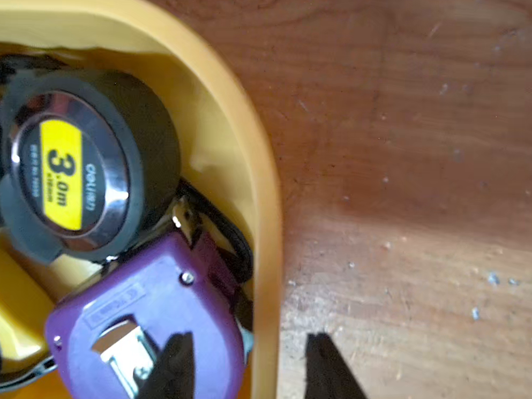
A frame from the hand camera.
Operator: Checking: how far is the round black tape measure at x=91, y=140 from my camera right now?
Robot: About 10.8 cm
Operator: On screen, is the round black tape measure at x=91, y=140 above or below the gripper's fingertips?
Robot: Above
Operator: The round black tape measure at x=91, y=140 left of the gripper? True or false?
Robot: True
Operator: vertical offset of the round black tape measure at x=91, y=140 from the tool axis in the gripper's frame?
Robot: Up by 4.3 cm
